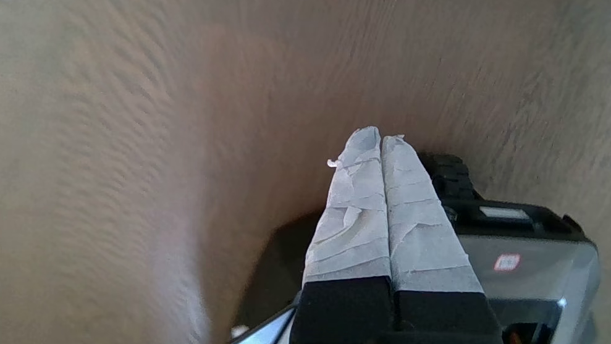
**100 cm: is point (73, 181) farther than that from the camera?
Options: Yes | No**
No

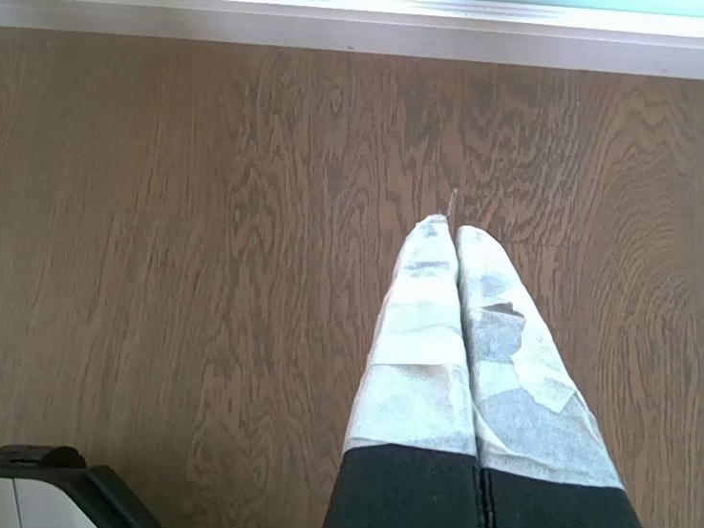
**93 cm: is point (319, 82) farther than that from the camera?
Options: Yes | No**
No

